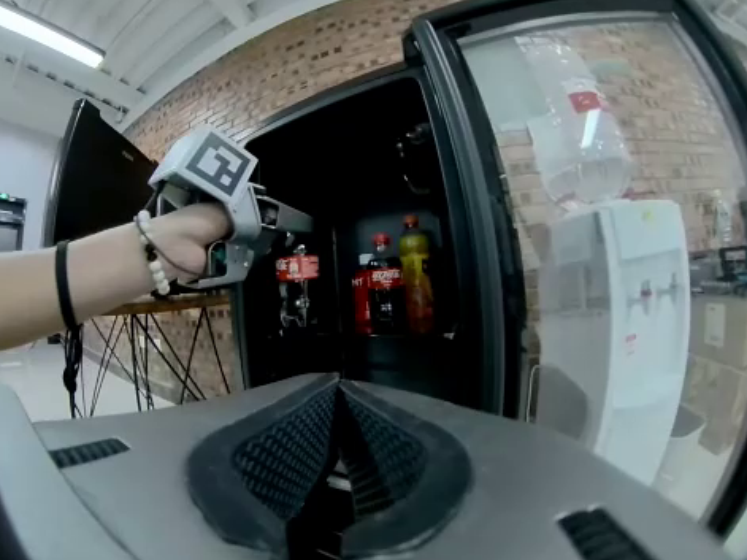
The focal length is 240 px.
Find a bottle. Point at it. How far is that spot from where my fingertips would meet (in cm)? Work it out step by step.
Where the fingertips would meet: pixel (328, 369), depth ≈ 10.7 cm
Bottle: pixel (386, 289), depth ≈ 41.7 cm
Forward = object depth − fingertip depth = 41.7 − 10.7 = 31.0 cm
Right of the fingertips ≈ 8.3 cm
Down from the fingertips ≈ 0.4 cm
Distance = √(forward² + right² + down²) = √(31.0² + 8.3² + 0.4²) = 32.1 cm
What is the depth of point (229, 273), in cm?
24.8
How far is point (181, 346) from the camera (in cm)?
138.3
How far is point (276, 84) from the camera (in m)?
1.264
